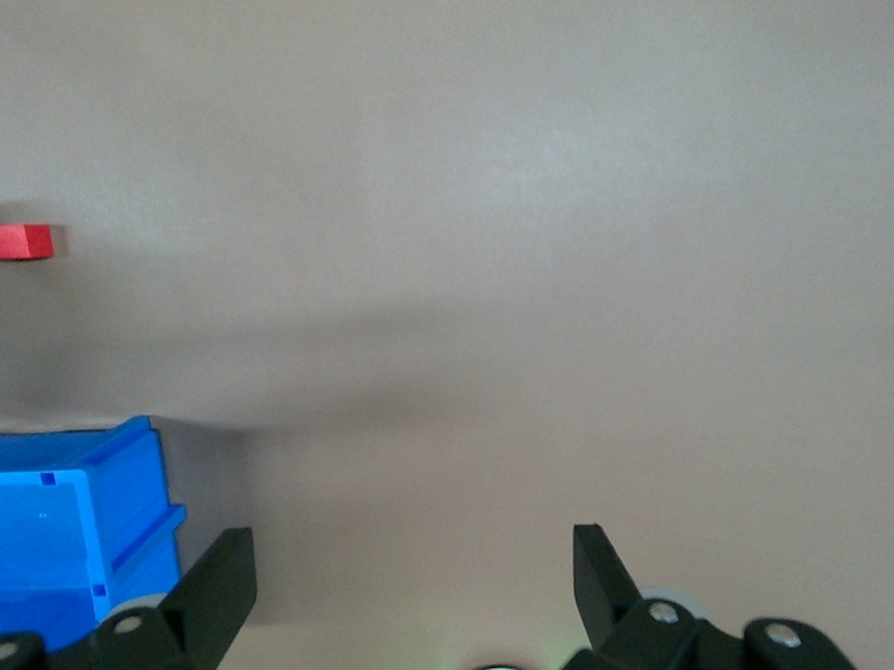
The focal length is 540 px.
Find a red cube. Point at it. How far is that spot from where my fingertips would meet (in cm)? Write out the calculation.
Where the fingertips would meet: pixel (414, 533), depth ~ 16.4 cm
Red cube: pixel (23, 240), depth ~ 56.4 cm
Ahead = object depth - fingertip depth = 56.4 - 16.4 = 40.0 cm
Right of the fingertips ~ -44.0 cm
Down from the fingertips ~ -16.2 cm
Total distance = sqrt(ahead**2 + right**2 + down**2) = sqrt(40.0**2 + (-44.0)**2 + (-16.2)**2) = 61.6 cm
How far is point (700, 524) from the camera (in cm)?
63.9
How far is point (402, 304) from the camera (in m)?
0.602
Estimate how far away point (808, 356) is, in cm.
59.5
